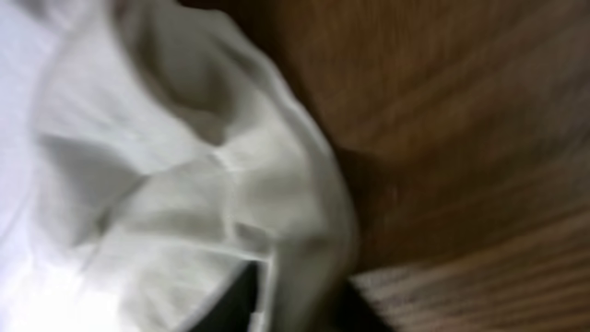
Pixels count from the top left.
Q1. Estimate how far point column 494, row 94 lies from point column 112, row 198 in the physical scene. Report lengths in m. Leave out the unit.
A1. 0.133

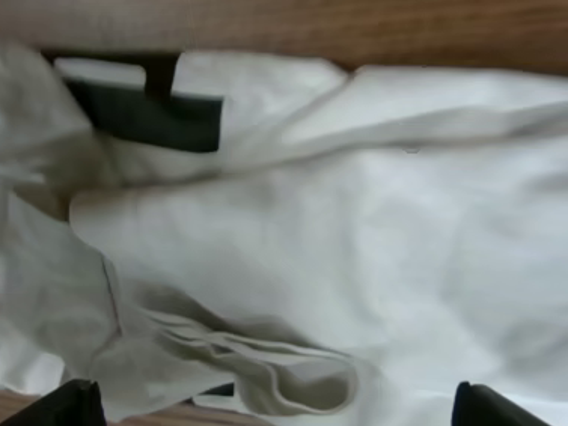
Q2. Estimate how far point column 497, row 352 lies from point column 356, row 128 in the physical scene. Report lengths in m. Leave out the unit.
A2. 0.090

